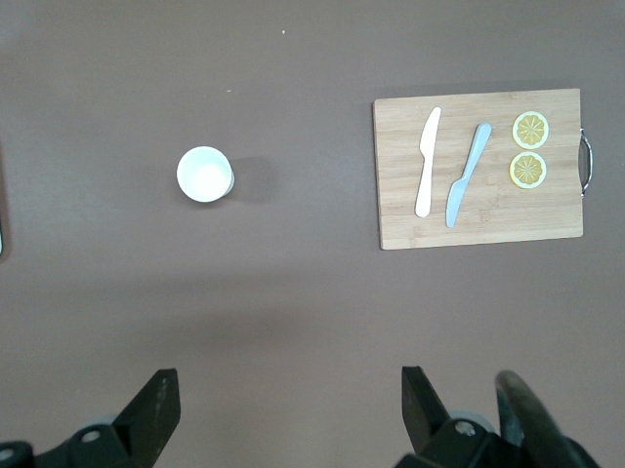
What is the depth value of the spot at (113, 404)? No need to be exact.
The distance from the camera to the spot at (113, 404) is 25in.
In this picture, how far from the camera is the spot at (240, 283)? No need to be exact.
The distance between the lens and the spot at (240, 283) is 24in.
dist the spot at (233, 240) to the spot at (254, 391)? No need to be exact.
Taking depth into account, the spot at (233, 240) and the spot at (254, 391) are 10in apart.
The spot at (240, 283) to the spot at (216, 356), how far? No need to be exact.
Going straight from the spot at (240, 283) to the spot at (216, 356) covers 5in.
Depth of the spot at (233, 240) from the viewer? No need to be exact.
The distance between the lens and the spot at (233, 240) is 24in.
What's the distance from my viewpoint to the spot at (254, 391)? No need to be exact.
Seen from the camera, the spot at (254, 391) lies at a depth of 25in.
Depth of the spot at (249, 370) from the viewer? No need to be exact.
The camera is separated from the spot at (249, 370) by 24in.
